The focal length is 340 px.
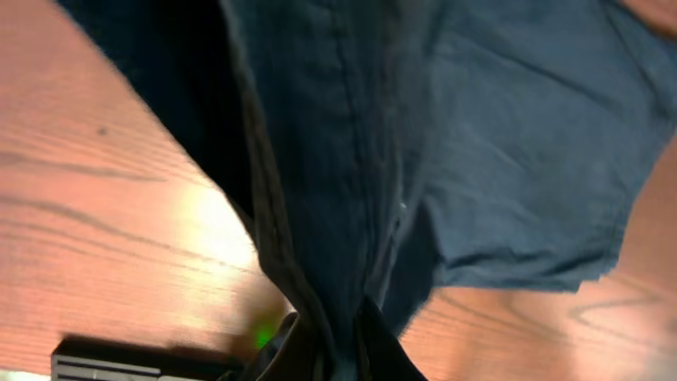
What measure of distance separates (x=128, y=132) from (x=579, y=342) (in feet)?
1.805

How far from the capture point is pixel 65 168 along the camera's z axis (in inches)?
11.23

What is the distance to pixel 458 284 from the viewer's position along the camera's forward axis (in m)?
0.368

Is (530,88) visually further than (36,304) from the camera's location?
No

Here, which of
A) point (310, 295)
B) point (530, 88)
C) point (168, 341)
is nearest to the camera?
point (310, 295)

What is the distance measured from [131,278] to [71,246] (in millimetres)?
60

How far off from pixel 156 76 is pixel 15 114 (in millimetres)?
117

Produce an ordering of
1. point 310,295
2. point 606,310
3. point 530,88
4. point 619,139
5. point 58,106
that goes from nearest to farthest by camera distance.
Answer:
1. point 310,295
2. point 58,106
3. point 530,88
4. point 619,139
5. point 606,310

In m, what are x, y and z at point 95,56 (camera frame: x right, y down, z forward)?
(-0.184, -0.101, 0.254)

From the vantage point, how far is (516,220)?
34.6 cm

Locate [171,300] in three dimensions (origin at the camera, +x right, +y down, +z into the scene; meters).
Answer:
(-0.173, 0.110, 0.347)

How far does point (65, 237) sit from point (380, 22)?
0.333 meters

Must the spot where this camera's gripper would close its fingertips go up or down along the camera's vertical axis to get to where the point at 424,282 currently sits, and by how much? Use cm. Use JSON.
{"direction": "down", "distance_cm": 6.0}

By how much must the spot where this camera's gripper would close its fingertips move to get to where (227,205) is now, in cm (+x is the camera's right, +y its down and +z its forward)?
(-10.2, -2.1, 21.6)

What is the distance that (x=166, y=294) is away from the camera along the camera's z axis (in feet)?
1.128

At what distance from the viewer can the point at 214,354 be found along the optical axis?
38.1 cm

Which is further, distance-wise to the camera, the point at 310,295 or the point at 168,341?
the point at 168,341

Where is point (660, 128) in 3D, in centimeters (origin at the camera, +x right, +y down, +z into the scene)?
(30.1, -5.9, 32.1)

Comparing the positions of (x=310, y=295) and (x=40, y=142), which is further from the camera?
(x=40, y=142)

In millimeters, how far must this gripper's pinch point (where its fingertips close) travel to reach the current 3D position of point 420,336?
343

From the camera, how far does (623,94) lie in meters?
0.307

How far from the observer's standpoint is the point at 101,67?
0.258 metres

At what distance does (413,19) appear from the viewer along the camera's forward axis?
263mm

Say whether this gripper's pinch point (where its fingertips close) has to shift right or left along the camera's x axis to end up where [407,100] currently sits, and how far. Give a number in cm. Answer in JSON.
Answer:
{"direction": "right", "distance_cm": 5.6}

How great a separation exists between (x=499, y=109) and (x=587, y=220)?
0.537ft

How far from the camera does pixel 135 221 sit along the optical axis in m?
0.310

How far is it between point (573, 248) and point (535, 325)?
0.110m
